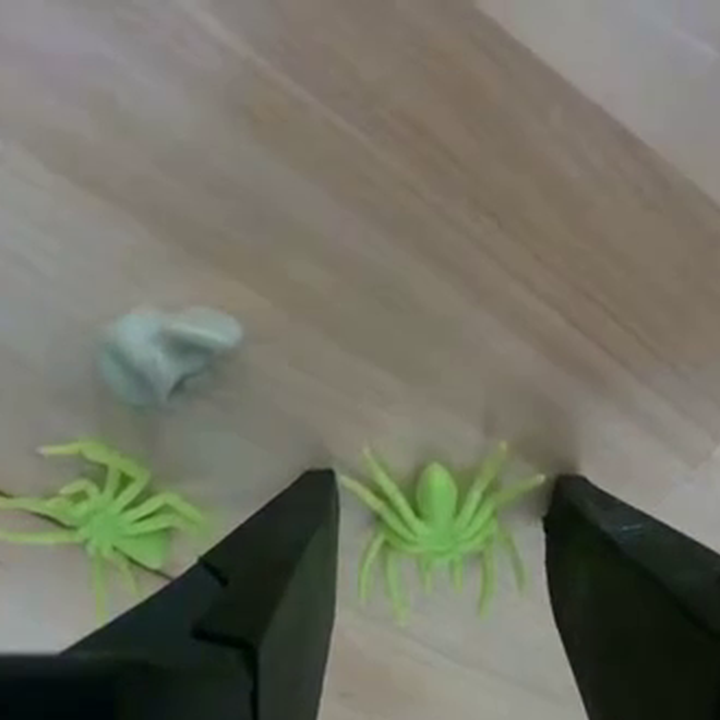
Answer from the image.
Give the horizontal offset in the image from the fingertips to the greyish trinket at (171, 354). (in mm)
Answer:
left: 40 millimeters
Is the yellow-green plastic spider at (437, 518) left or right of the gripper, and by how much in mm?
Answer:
left: 3 millimeters
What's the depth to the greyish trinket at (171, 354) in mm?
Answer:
roughly 98 millimeters
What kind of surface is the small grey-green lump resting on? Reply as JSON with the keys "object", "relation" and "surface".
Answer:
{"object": "small grey-green lump", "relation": "on", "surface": "wood-grain surface"}
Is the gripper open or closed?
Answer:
open
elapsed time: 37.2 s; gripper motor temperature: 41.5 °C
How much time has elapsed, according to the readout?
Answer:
37.2 s
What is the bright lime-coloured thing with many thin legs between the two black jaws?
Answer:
a toy spider
